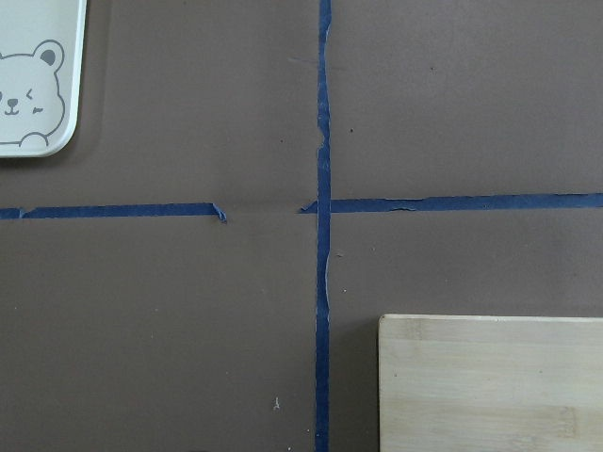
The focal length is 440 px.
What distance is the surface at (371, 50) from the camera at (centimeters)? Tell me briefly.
The camera is separated from the surface at (371, 50) by 33.9 cm.
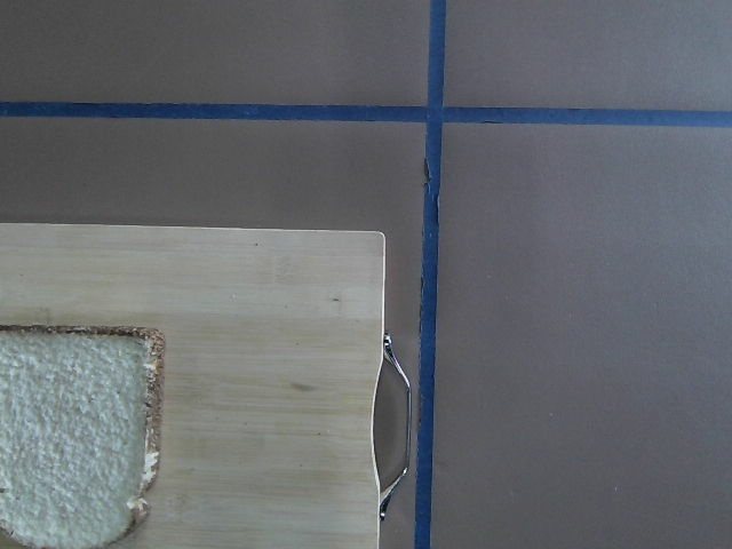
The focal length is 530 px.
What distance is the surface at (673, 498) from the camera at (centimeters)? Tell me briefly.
The camera is separated from the surface at (673, 498) by 33.8 cm.
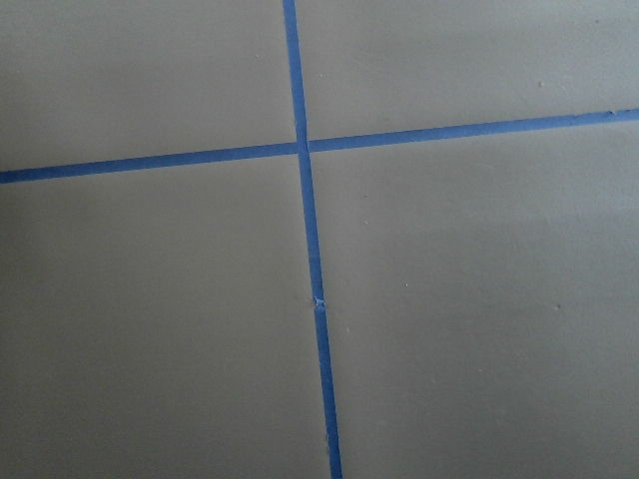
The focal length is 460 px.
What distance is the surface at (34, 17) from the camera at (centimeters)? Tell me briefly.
The camera is separated from the surface at (34, 17) by 38.7 cm.
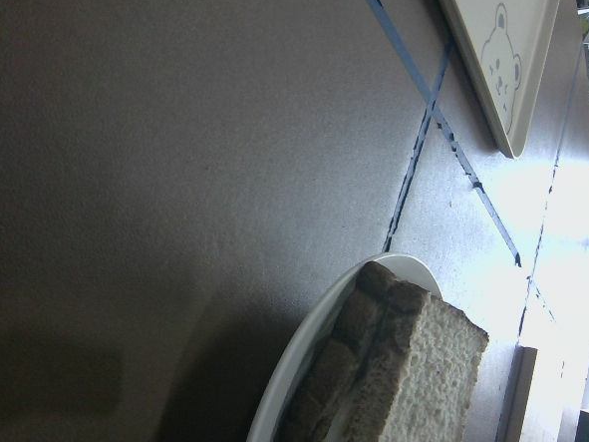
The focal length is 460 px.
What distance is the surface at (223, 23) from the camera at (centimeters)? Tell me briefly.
The camera is separated from the surface at (223, 23) by 18.3 cm.
